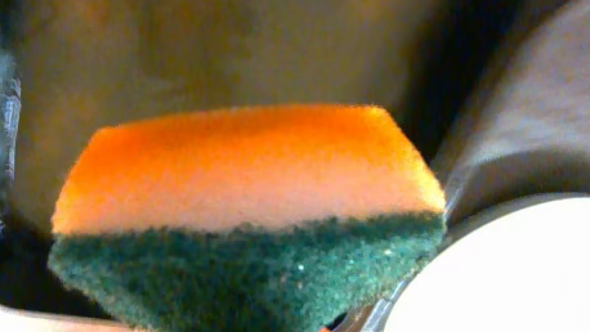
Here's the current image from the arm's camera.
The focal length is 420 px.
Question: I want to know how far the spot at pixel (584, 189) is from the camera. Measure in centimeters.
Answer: The depth is 26.4 cm.

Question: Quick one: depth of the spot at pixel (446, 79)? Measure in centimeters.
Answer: About 20.8 cm from the camera.

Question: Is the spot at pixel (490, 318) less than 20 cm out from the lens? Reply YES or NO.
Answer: NO

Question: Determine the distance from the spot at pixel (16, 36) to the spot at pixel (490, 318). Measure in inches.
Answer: I'd say 13.0 in.

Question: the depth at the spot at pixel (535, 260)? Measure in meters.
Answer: I'd estimate 0.283 m.

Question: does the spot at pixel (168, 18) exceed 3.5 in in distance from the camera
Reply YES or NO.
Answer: YES

